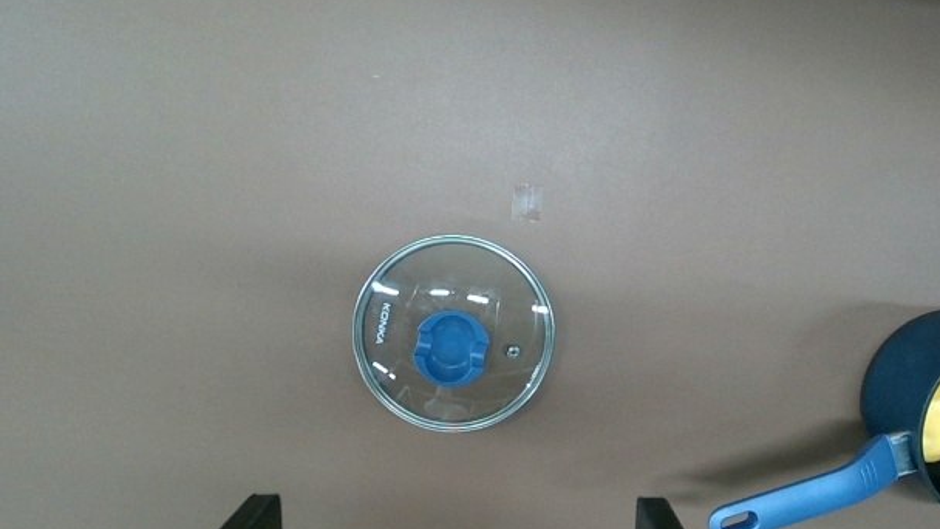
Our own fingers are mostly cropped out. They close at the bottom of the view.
Question: Distance between end-effector fingertips and the handle @ column 820, row 495?
Answer: 15.1 inches

